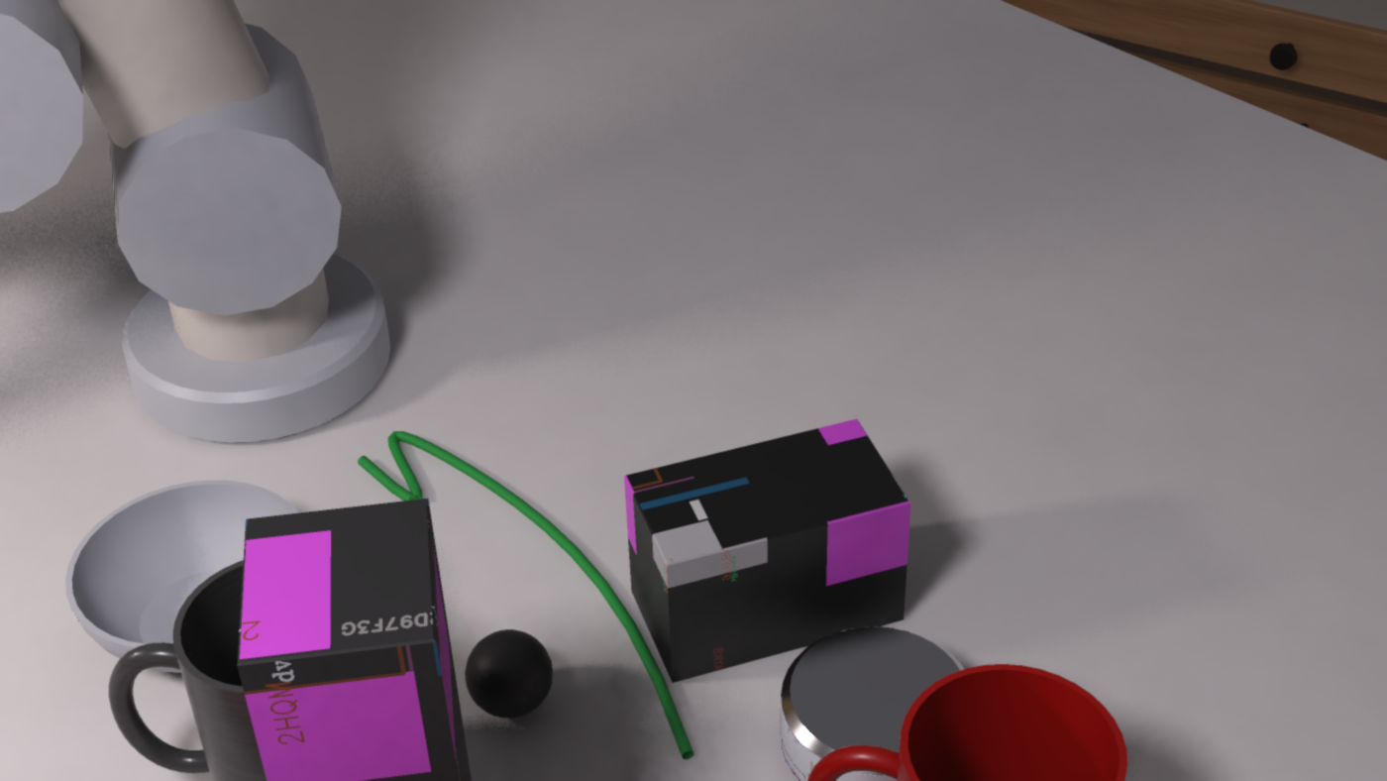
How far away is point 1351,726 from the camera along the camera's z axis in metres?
0.857

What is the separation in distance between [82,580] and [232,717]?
0.628ft

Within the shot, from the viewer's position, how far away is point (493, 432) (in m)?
1.030

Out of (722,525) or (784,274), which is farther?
(784,274)

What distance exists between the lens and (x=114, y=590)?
0.922 meters

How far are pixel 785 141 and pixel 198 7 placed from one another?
1.477 feet

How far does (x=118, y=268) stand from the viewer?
1157 millimetres

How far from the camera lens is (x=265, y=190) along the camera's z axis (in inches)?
37.22

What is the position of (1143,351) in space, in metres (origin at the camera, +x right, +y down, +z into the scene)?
(0.251, -0.022, 1.069)

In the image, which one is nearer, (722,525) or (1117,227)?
(722,525)

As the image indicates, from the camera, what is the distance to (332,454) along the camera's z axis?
3.344 feet

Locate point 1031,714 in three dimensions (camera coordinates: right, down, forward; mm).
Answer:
(134, 128, 761)

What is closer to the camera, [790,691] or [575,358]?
[790,691]

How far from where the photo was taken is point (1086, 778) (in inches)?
29.83

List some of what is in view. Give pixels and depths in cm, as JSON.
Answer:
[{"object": "box", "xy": [766, 547], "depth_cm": 85.2}, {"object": "ball", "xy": [508, 673], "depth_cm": 84.8}]

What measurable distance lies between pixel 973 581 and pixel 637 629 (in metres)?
0.166

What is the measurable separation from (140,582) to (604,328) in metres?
0.303

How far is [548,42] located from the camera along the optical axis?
1.359 meters
